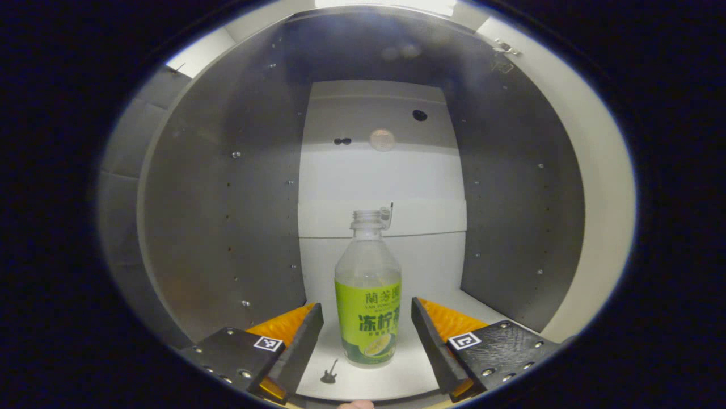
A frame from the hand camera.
| greater camera distance (the spot at column 393, row 304, the spot at column 211, row 229) | spot at column 393, row 304 |
| depth to the spot at column 499, row 146 (mm) | 245 |
| Distance (the spot at column 211, row 229, the spot at column 499, row 146) (mm) | 431 |
| camera range to the spot at column 486, row 116 (mm) | 256 |
| range to the spot at column 225, row 300 (mm) | 113 |
| distance between the spot at column 486, row 116 and the spot at column 355, row 339 (mm) | 461 |
| distance camera to the spot at column 252, row 242 (mm) | 187 |
